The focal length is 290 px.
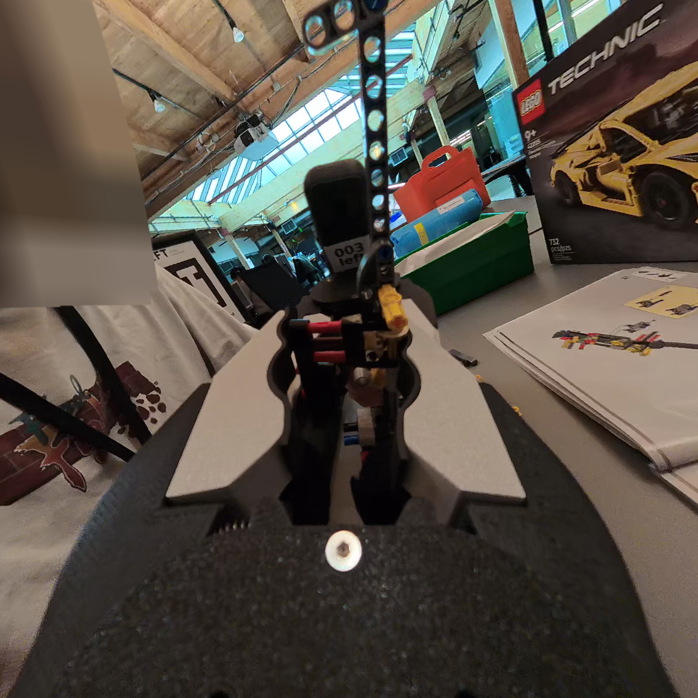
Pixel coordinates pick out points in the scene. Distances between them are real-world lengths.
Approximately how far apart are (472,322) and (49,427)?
520 mm

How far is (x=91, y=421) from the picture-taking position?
288mm

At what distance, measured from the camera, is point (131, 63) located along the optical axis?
3075mm

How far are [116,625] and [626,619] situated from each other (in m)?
0.076

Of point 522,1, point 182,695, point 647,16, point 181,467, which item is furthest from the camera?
point 522,1

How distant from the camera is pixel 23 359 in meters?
0.268

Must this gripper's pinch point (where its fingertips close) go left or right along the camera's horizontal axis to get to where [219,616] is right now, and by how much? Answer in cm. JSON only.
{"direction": "left", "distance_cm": 1.8}

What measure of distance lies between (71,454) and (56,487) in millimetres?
30

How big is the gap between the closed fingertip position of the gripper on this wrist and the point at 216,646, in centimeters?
12.7

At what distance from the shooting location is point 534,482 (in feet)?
0.210

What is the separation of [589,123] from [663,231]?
15.2cm

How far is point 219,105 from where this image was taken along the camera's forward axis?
4.327m

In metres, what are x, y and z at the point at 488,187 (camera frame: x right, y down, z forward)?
(2.127, -2.459, 4.456)

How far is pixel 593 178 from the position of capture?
37.1 centimetres

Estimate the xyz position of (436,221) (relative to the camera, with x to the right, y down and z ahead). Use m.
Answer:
(0.356, -0.517, 1.186)

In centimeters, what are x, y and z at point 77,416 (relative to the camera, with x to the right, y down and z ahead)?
(-26.0, 6.5, 28.0)

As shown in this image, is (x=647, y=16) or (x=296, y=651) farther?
(x=647, y=16)

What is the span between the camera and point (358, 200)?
20.4 centimetres

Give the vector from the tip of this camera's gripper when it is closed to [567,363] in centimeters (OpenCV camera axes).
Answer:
(21.0, 2.9, 12.8)

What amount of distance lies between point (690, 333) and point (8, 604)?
545mm

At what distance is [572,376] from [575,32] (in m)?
6.713

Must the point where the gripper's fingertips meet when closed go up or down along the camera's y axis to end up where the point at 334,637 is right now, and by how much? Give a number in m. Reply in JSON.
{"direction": "down", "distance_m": 0.055}

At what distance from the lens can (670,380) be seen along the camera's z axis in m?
0.215

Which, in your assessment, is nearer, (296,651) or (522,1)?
(296,651)

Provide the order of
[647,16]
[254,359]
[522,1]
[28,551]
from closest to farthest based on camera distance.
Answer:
1. [254,359]
2. [28,551]
3. [647,16]
4. [522,1]

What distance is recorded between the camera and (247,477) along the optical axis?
0.214 ft

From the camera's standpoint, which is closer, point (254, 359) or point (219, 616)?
point (219, 616)
